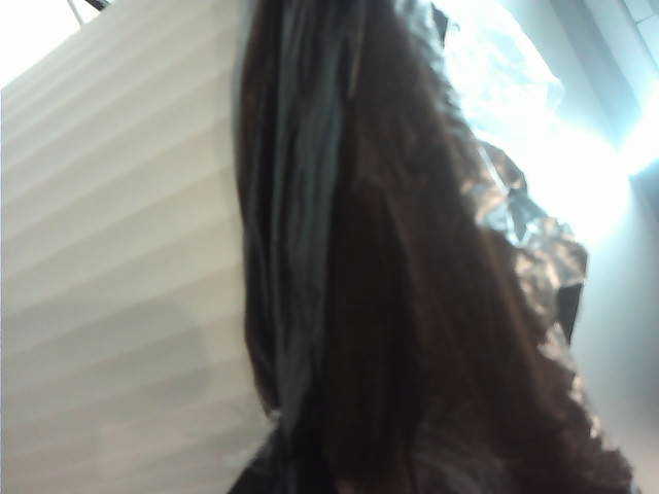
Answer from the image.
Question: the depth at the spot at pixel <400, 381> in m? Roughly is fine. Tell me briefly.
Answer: It's roughly 0.08 m from the lens.

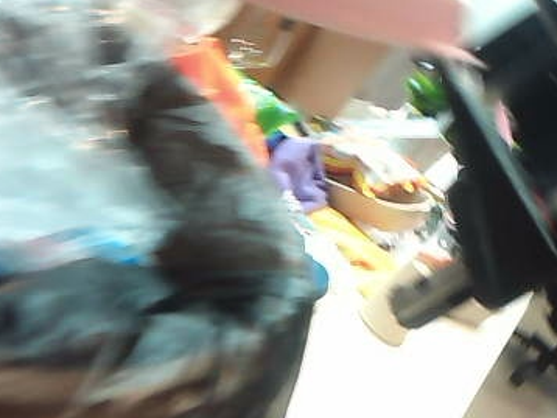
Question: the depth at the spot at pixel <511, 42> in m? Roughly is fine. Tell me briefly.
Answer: It's roughly 0.27 m from the lens.

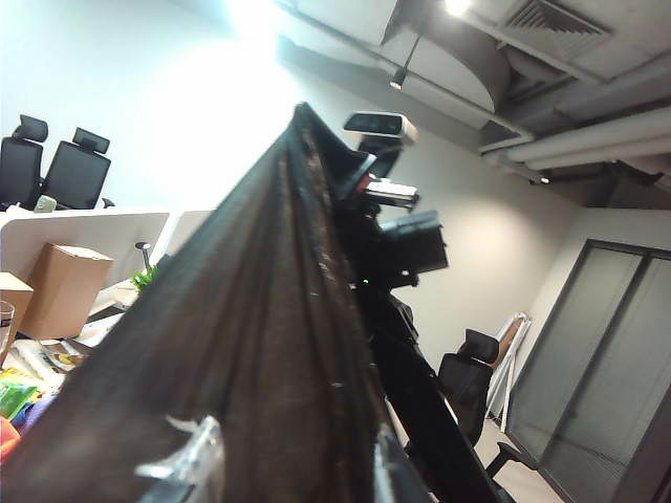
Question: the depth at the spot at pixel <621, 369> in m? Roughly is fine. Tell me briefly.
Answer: It's roughly 4.02 m from the lens.

